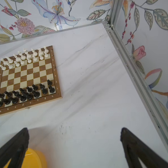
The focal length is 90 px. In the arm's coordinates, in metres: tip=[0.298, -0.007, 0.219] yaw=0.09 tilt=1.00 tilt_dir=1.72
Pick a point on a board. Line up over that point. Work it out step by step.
Board: at (28, 75)
Where the gripper would land: (80, 136)
Offset right in the picture ~ -0.190 m
Offset up in the picture ~ 0.195 m
Picture right, in the arm's axes = (cos(yaw), sin(yaw)) = (cos(0.09), sin(0.09)) = (0.996, 0.090)
Picture up, in the arm's axes = (-sin(yaw), cos(yaw)) = (-0.090, 0.996)
Move = offset right * picture right + offset up * picture up = -0.190 * (0.996, 0.090) + 0.195 * (-0.090, 0.996) = (-0.207, 0.177) m
Goal = tip + move = (0.298, -0.007) + (-0.207, 0.177) = (0.091, 0.170) m
Distance to move = sqrt((-0.207)**2 + 0.177**2) = 0.272 m
Lined up before moving (within 0.02 m)? 0.272 >= 0.02, so no
